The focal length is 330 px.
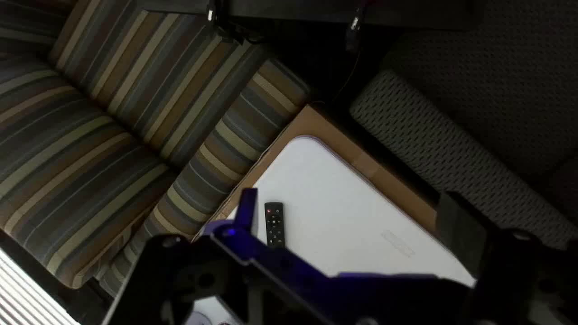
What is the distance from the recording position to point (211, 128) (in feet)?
3.150

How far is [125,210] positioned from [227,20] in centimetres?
52.3

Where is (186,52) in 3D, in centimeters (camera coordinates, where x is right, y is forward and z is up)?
(-28.7, 93.4, 31.6)

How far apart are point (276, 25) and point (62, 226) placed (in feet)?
2.255

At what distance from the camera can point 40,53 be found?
39.37 inches

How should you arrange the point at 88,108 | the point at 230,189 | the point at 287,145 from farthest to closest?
the point at 88,108, the point at 230,189, the point at 287,145

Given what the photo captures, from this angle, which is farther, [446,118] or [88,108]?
[88,108]

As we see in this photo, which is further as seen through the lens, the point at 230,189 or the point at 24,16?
the point at 24,16

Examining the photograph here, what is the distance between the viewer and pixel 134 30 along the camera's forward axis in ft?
3.107

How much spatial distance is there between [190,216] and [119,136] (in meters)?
0.332

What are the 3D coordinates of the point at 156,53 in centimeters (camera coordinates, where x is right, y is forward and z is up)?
(-37.8, 94.8, 31.7)

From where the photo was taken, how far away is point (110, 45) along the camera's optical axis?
96.6 cm

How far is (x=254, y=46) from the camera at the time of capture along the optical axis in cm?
90.1

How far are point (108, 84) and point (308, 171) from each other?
2.299 ft

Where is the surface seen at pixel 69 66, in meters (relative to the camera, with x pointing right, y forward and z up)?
(-0.660, 0.998, 0.295)

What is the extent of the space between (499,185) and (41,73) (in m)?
1.181

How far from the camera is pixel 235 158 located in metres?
0.750

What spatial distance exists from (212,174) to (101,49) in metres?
0.559

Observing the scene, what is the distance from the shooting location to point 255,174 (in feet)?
2.371

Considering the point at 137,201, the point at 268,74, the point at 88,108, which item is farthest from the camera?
the point at 88,108

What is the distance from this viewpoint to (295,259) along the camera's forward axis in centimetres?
9.4

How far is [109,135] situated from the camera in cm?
90.4
